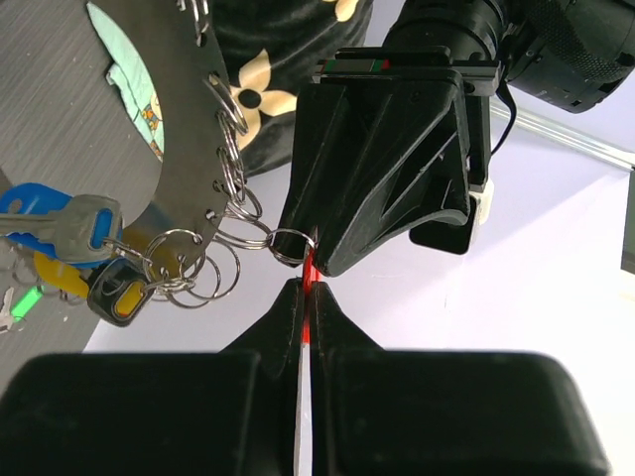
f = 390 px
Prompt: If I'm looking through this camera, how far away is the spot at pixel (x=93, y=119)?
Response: ~428 millimeters

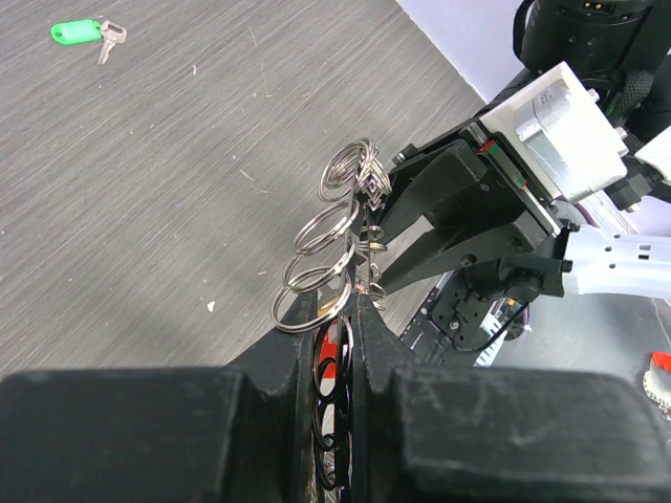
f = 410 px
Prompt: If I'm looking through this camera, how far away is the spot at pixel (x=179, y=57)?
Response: ~469 millimeters

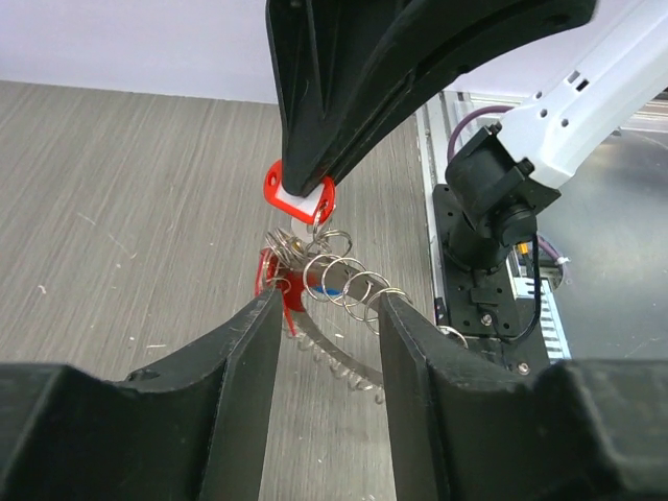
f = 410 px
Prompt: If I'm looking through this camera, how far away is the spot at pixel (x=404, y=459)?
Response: ~93 millimeters

